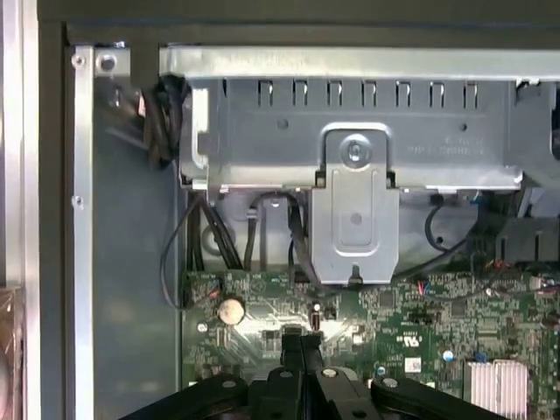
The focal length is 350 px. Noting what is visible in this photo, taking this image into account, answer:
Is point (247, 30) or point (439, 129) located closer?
point (247, 30)

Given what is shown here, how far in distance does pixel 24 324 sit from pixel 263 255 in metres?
0.215

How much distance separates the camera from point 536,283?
0.897ft

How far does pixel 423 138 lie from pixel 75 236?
174 mm

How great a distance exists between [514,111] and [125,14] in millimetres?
192

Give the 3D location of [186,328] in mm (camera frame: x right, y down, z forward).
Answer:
(-72, 91, 274)

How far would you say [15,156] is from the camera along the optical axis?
0.295 metres

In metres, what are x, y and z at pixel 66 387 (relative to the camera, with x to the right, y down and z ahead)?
(-0.076, 0.063, 0.124)

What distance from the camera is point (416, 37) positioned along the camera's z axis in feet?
0.402

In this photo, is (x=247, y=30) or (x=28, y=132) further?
(x=28, y=132)

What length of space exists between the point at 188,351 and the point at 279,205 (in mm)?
137

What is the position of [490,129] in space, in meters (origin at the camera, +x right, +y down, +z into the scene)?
(0.118, -0.047, 0.191)

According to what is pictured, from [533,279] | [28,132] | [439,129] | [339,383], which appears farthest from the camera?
[28,132]

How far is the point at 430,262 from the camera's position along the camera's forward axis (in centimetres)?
26.1

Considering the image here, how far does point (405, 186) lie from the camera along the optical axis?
0.639 ft

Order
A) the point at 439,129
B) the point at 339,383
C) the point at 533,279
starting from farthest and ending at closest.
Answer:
the point at 533,279
the point at 439,129
the point at 339,383

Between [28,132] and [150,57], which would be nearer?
[150,57]

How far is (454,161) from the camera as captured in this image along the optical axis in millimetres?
192

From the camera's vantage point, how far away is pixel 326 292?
0.900ft

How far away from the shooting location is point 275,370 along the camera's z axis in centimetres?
11.2

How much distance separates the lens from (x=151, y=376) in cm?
21.4

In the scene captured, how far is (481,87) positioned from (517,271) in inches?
6.35

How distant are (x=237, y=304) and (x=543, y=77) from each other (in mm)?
226
